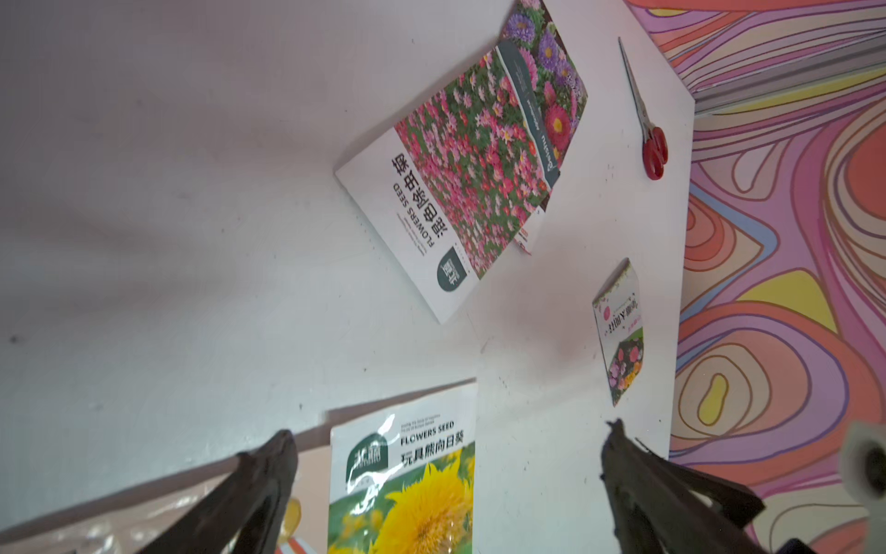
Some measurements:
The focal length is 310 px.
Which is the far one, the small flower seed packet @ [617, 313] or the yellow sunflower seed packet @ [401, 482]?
The small flower seed packet
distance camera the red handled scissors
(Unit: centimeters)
~41.1 cm
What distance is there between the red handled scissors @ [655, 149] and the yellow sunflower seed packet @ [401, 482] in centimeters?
~46.6 cm
